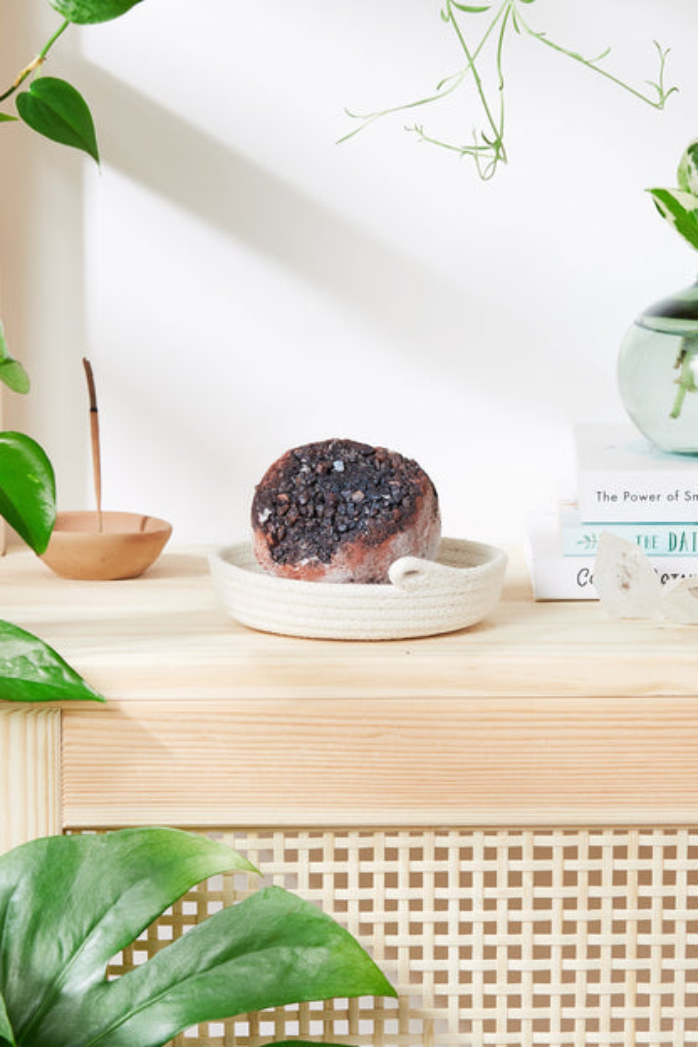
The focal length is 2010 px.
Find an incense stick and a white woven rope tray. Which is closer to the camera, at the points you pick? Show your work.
Incense stick: pixel (94, 440), depth ≈ 147.2 cm
White woven rope tray: pixel (364, 606), depth ≈ 127.7 cm
Comparison: 127.7 < 147.2
Closer: white woven rope tray
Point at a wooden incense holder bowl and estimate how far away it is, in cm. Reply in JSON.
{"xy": [104, 544], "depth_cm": 143.4}
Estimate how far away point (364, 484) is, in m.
1.311
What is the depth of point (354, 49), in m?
1.564
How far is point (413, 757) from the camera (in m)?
1.257
